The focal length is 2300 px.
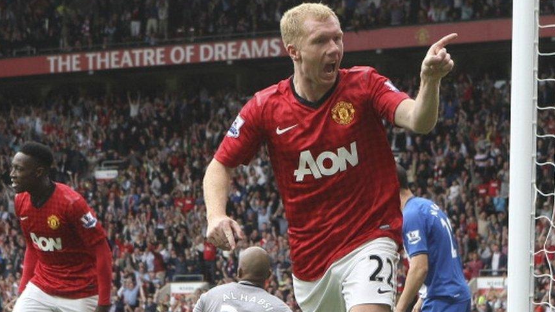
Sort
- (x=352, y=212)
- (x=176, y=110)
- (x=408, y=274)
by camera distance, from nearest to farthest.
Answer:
1. (x=352, y=212)
2. (x=408, y=274)
3. (x=176, y=110)

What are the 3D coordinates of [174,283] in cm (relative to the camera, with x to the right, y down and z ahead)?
(-199, 246, 4457)

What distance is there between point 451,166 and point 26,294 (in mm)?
28992

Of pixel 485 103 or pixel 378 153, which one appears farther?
pixel 485 103

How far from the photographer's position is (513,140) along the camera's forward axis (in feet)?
40.4

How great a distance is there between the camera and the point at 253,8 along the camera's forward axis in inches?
2366

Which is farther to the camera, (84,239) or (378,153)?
(84,239)

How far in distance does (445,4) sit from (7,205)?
12226mm

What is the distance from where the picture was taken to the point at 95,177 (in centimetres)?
5785

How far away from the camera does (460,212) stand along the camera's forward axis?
42.6 metres

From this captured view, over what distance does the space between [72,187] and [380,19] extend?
29.3 ft

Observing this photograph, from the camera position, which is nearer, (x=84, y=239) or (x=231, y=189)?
(x=84, y=239)

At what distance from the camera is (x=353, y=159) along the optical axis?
35.8 ft

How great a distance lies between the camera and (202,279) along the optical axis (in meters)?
45.1

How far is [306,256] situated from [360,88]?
915 millimetres

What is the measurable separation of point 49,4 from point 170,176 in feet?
47.8

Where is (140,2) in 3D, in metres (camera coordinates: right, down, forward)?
(-3.85, -4.32, 64.81)

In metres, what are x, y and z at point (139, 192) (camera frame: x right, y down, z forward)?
(-3.25, 0.85, 54.13)

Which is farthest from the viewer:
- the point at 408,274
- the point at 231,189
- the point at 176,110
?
the point at 176,110

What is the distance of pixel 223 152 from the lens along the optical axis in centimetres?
1143

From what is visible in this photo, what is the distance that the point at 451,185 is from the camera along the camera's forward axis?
4478 centimetres

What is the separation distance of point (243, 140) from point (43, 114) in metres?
54.8

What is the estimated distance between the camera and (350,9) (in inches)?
2247
